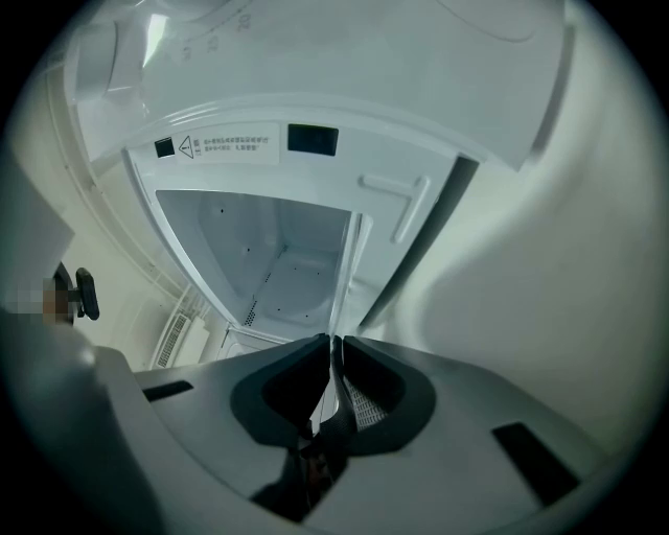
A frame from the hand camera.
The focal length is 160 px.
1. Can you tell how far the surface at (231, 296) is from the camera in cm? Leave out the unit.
23
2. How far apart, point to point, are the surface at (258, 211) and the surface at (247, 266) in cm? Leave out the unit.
12
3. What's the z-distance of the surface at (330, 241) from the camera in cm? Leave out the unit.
43
